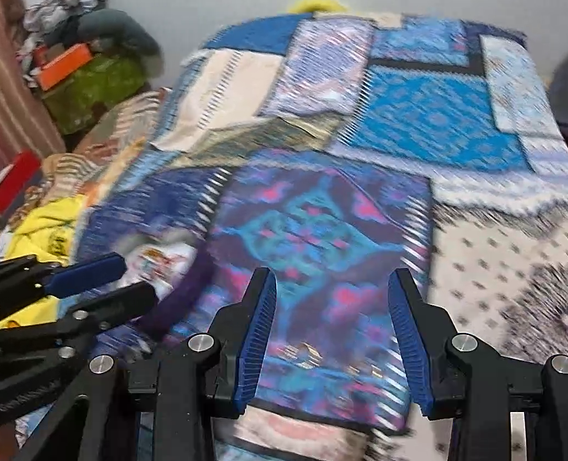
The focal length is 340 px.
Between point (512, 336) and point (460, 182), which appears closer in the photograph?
point (512, 336)

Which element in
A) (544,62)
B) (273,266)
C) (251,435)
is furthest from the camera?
(544,62)

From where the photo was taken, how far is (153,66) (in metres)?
1.638

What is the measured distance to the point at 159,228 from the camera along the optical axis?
34.6cm

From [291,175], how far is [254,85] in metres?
0.365

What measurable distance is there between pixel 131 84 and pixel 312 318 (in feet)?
5.814

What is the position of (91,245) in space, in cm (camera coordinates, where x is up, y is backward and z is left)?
(-2.4, -36.6, 23.5)

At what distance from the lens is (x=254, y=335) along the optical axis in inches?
3.61

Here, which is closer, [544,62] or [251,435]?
[251,435]

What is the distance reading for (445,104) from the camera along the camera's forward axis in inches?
18.94

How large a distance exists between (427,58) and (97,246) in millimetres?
615

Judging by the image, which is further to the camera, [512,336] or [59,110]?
[59,110]

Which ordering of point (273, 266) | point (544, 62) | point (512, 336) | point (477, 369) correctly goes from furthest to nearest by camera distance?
point (544, 62) > point (273, 266) > point (512, 336) > point (477, 369)

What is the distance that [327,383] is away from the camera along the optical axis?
224 millimetres

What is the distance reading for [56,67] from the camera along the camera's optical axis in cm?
118.0

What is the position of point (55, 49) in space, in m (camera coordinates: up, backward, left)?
(0.797, -1.172, 1.127)

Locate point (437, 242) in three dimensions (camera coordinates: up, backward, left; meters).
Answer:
(-0.011, -0.247, -0.119)

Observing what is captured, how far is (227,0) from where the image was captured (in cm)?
126.4

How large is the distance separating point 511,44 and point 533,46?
855mm

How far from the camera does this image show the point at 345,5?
1.153 meters

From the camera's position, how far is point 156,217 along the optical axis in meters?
0.359

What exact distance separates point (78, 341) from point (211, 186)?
23.9cm

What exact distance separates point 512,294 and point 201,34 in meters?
1.683
